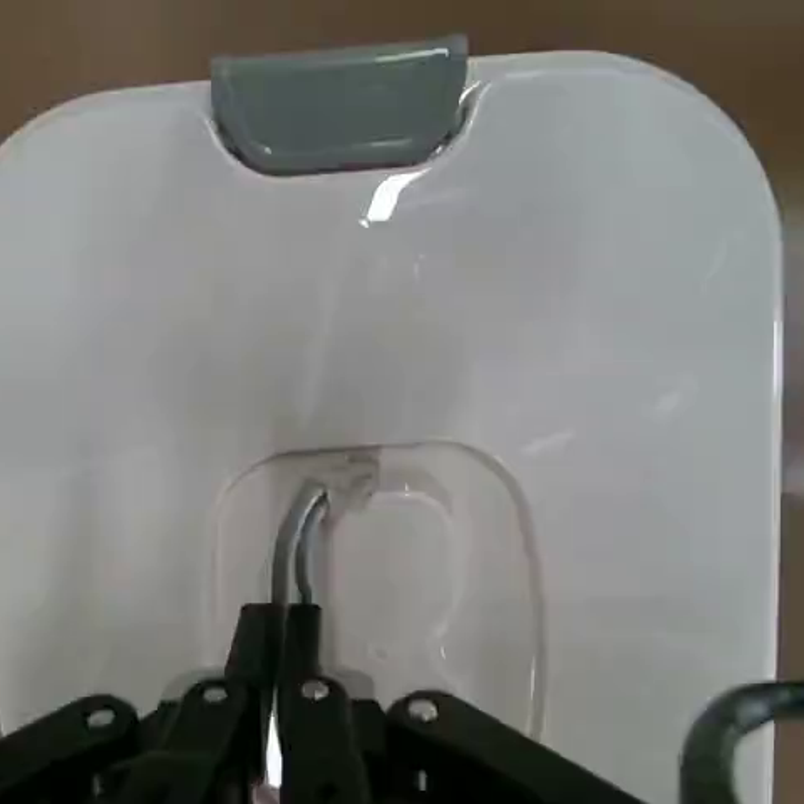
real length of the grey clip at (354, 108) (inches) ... 2.3
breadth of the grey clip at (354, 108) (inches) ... 1.0
